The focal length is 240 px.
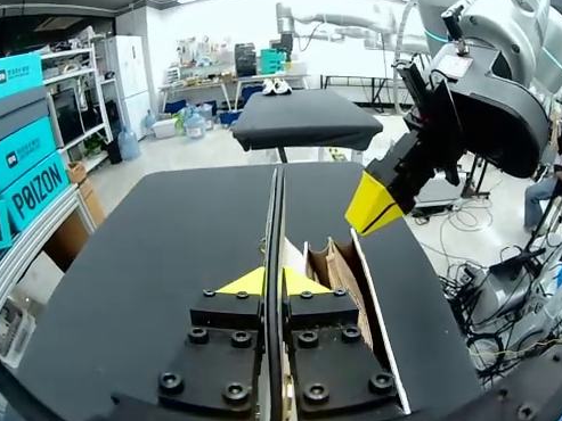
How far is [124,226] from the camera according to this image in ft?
1.550

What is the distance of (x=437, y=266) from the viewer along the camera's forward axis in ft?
4.092

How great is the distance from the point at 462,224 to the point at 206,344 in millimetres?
2041

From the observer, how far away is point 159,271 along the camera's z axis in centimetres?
37.1

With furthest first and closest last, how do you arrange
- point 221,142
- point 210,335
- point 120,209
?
point 221,142 > point 120,209 > point 210,335

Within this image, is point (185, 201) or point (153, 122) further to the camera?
point (153, 122)

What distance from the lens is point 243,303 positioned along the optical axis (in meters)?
0.086

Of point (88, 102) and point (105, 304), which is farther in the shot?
point (88, 102)

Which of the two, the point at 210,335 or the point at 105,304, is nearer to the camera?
the point at 210,335

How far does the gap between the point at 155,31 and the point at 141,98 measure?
1579mm

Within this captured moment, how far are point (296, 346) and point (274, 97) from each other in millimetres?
1839

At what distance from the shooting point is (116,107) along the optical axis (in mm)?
2919

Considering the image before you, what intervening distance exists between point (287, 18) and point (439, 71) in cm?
119.2

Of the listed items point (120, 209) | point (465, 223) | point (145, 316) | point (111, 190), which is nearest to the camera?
point (145, 316)

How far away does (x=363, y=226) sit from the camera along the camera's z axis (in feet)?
0.542

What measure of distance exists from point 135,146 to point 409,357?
371.2 centimetres

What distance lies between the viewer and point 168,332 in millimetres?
278

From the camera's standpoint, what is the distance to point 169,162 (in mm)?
2845

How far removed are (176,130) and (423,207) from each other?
3.707 metres

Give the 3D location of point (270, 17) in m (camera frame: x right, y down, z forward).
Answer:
(-0.180, -3.816, 3.668)

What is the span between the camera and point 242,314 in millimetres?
79

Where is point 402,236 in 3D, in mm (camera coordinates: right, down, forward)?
(231, 53, 416)

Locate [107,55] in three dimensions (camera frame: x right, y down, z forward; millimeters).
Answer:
(-2807, -2412, 2507)
